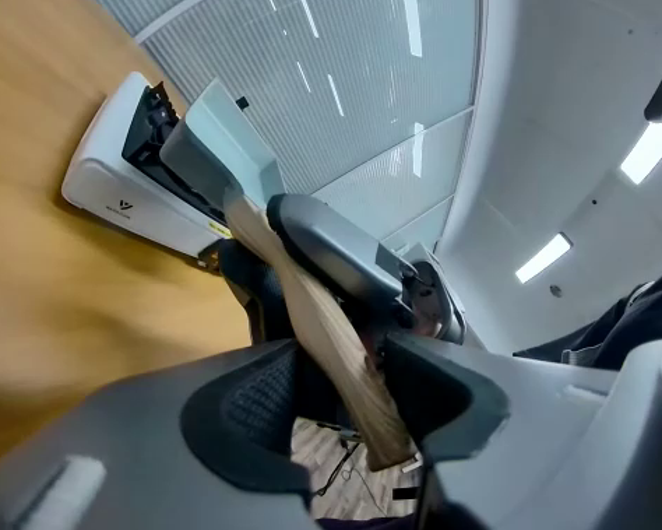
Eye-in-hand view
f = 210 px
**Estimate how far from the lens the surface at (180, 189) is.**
Approx. 22.7cm

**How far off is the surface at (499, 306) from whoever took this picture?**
Approx. 333.6cm

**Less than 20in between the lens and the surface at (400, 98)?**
Nope

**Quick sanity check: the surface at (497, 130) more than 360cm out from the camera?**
Nope

